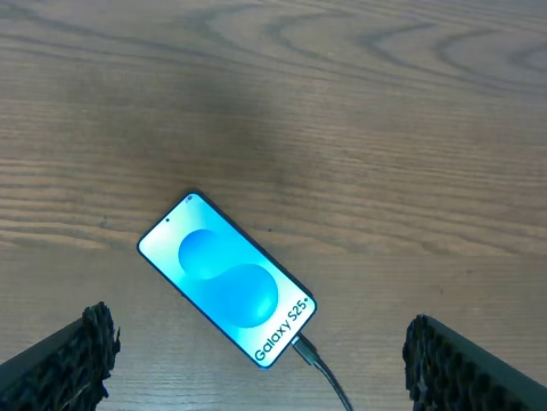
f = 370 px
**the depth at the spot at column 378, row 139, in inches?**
15.8 inches

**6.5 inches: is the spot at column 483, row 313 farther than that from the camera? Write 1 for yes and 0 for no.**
1

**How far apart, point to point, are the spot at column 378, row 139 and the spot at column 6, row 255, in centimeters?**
37.2 centimeters

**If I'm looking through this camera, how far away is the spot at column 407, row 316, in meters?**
0.351 meters

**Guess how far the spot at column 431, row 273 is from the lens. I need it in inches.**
14.5 inches

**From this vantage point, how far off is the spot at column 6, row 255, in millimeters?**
306 millimeters

